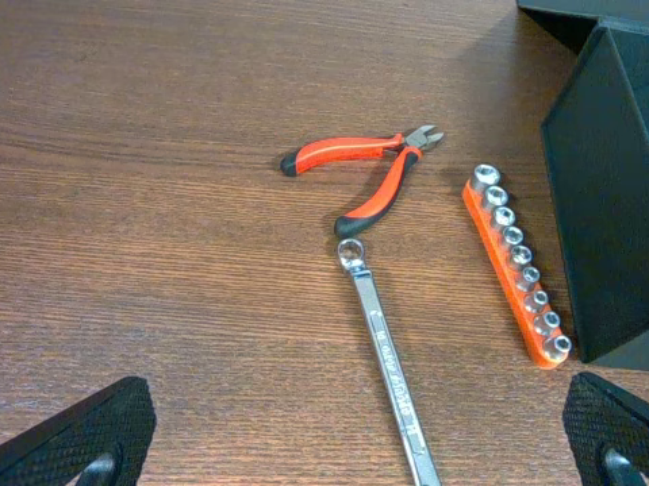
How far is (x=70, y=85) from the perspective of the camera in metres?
0.320

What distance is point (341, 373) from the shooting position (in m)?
0.215

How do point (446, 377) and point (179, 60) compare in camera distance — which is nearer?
point (446, 377)

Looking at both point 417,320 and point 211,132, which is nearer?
point 417,320

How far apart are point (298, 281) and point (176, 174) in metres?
0.106

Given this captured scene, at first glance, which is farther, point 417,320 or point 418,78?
point 418,78

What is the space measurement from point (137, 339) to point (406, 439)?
0.138 metres

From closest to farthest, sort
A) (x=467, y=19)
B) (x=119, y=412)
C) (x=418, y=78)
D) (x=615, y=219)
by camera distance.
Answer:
1. (x=119, y=412)
2. (x=615, y=219)
3. (x=418, y=78)
4. (x=467, y=19)

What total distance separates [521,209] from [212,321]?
0.197 metres

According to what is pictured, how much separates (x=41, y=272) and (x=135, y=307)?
0.056 metres

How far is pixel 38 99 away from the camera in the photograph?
1.021 feet

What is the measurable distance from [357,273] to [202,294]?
0.082m

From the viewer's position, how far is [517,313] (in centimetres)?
22.7

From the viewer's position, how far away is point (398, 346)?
0.731ft

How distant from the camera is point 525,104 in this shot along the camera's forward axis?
1.070 ft

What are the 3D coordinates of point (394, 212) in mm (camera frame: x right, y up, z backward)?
(43, 19, -267)

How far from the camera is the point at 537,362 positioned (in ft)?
0.714

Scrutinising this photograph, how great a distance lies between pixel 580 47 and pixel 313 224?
30.6cm

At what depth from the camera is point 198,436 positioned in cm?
20.0

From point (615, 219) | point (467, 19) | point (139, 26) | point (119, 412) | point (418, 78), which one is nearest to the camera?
point (119, 412)

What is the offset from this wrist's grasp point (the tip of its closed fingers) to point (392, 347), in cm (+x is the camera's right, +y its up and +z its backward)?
(2.6, -1.7, -11.7)

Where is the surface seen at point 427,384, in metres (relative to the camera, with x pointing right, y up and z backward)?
(0.051, -0.070, -0.213)

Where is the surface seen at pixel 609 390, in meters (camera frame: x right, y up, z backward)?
(0.053, -0.028, -0.077)

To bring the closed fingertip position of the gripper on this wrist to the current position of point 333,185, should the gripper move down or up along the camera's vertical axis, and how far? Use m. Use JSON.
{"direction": "up", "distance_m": 0.070}

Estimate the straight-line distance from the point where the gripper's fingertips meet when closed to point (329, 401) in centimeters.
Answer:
12.1

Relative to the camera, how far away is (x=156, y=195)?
0.271 m

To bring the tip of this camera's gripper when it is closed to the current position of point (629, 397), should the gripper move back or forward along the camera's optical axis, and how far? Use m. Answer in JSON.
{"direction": "back", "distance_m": 0.022}
